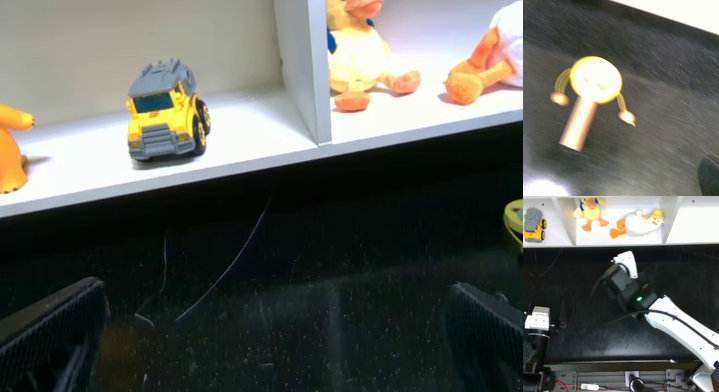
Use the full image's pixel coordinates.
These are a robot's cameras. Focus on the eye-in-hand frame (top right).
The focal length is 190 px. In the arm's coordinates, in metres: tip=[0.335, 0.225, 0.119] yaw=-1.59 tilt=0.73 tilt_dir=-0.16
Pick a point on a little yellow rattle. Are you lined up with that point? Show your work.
Little yellow rattle: pixel (587, 100)
Where the gripper would land if it went straight down: (595, 147)
Gap right in the image ≈ -0.010 m
Gap up in the image ≈ 0.048 m
Image right, in the arm's axes = (cos(yaw), sin(yaw)) = (cos(-1.59), sin(-1.59)) = (-0.019, -1.000)
Image up, in the arm's axes = (-sin(yaw), cos(yaw)) = (1.000, -0.019)
Move = gap right × image right + gap up × image up = -0.010 × (-0.019, -1.000) + 0.048 × (1.000, -0.019) = (0.048, 0.009) m
Target = tip + move = (0.335, 0.225) + (0.048, 0.009) = (0.383, 0.234) m
Length of the move = √(0.048² + 0.009²) = 0.049 m
Lined up (within 0.02 m)? 0.049 ≥ 0.02, so no
